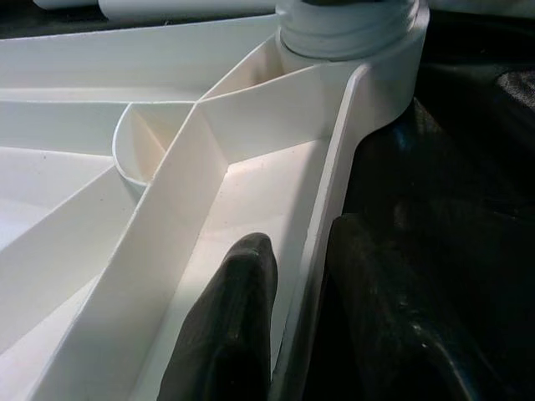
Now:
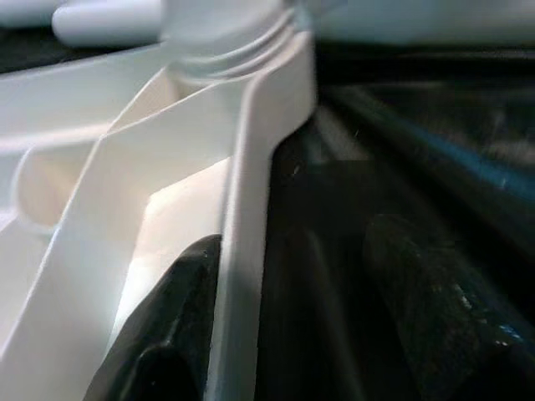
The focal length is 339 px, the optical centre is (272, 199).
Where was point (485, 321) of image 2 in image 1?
on the gripper
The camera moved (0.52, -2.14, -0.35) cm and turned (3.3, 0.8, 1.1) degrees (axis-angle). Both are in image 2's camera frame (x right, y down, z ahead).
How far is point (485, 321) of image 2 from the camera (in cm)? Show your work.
In image 1: it moves with the camera, so can't triangulate
Depth by eye ~ 5.7 cm
